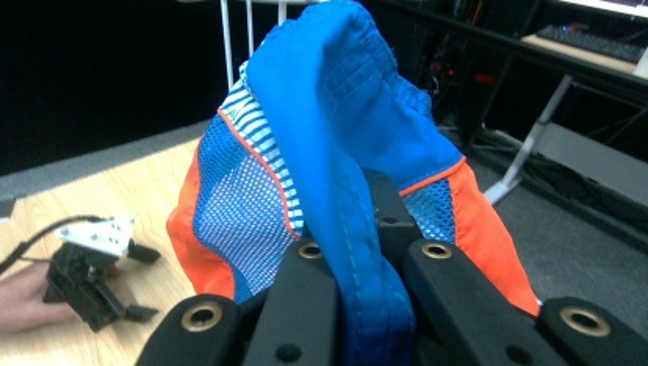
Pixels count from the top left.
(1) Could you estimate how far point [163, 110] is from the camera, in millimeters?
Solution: 1700 millimeters
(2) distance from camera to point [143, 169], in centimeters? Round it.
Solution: 67 centimeters
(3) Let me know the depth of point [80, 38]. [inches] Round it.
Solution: 52 inches
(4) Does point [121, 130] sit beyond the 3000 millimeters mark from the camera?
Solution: No
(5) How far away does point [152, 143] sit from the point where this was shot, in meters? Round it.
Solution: 1.74 meters
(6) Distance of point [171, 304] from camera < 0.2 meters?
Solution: No
